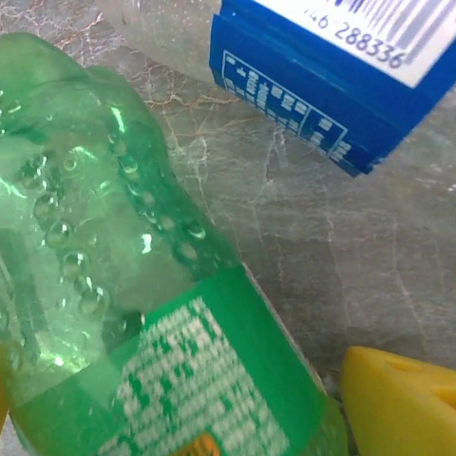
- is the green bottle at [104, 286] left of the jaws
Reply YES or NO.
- YES
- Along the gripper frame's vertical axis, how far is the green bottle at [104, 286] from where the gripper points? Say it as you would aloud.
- three centimetres up
